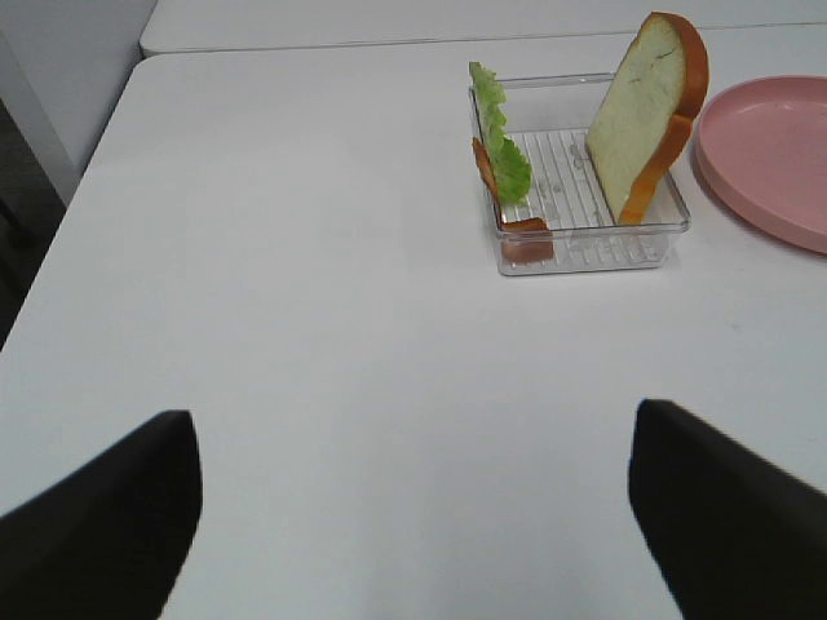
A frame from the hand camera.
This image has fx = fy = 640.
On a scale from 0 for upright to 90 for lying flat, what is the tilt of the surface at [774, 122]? 83°
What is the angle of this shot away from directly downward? 38°
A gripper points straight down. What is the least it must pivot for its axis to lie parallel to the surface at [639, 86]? 9°
